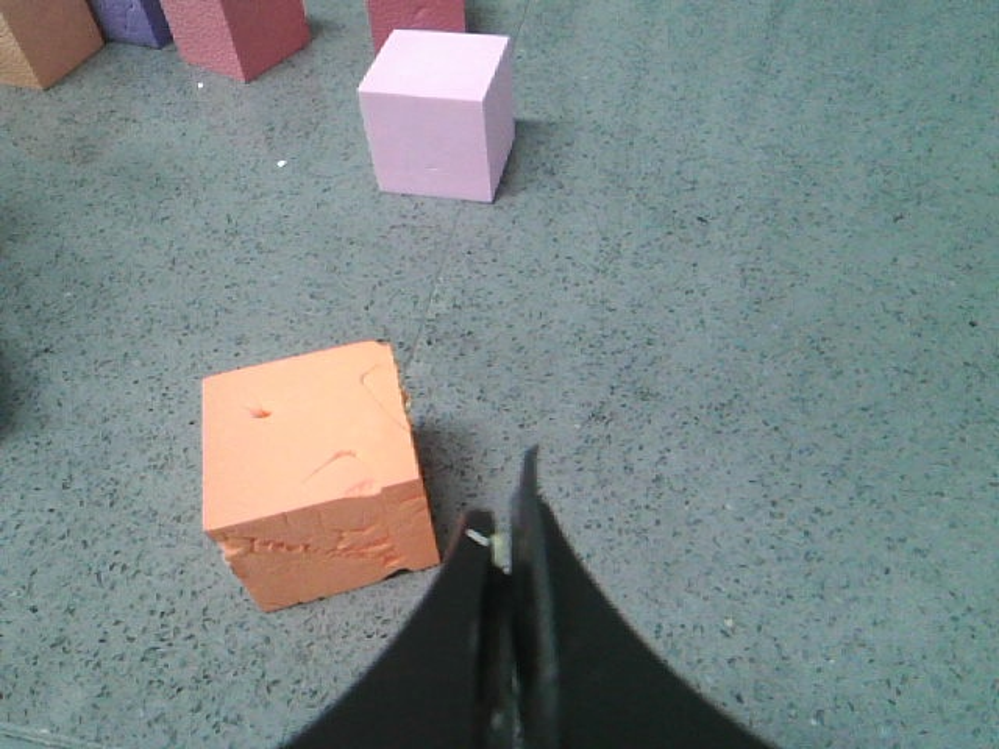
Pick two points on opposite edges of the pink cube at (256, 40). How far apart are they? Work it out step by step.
Physical size ≈ 8.3 cm
Opposite edges: (175, 40), (308, 40)
Size in the image = 308 - 175 = 133 px
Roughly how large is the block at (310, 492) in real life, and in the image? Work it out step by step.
Physical size ≈ 8.1 cm
Opposite edges: (281, 361), (333, 594)
Size in the image = √((333 - 281)² + (594 - 361)²) = 239 px
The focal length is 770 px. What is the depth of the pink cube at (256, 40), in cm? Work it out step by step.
Distance = focal length × physical size / size in the image = 770 × 8.3 / 133 = 48.1 cm
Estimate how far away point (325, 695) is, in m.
0.247
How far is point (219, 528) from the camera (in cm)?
22.1
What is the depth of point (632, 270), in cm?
36.7
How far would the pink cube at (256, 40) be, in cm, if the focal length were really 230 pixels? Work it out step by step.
Distance = focal length × physical size / size in the image = 230 × 8.3 / 133 = 14.4 cm
